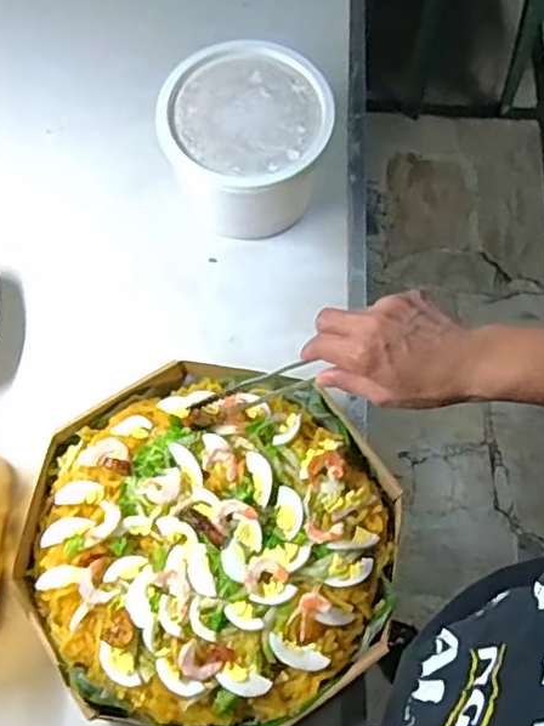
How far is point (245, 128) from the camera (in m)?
0.63
